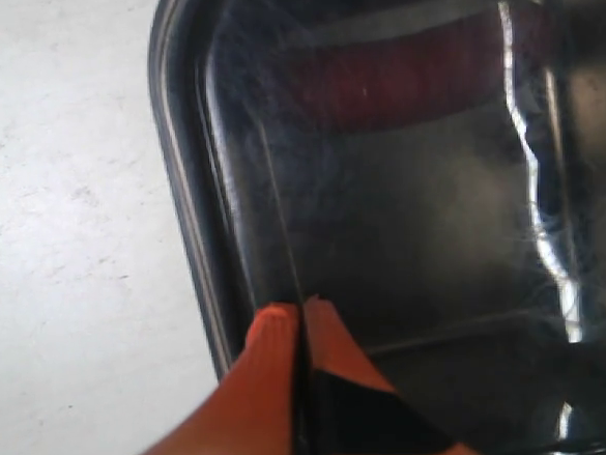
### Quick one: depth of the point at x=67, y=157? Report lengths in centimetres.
17.6 cm

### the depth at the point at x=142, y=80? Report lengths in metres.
0.171 m

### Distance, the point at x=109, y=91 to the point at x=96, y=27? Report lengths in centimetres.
2.1 cm

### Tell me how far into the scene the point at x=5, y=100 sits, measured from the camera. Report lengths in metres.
0.172 m

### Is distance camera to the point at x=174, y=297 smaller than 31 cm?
Yes

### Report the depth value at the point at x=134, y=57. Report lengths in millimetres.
169 mm

